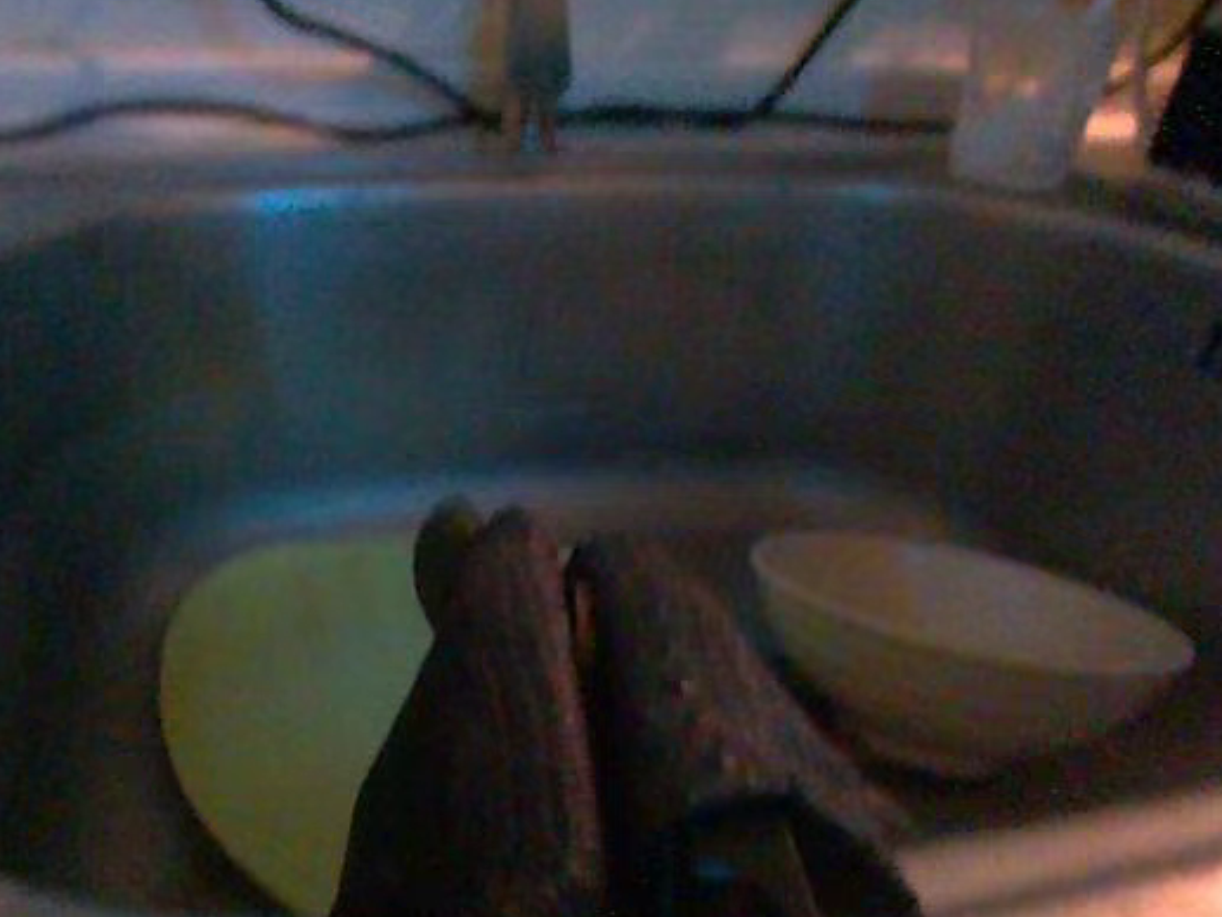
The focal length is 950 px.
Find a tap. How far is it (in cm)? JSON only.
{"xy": [537, 36], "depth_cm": 40.9}
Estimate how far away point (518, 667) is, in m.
0.068
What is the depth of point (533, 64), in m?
0.414
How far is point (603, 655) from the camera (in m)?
0.076
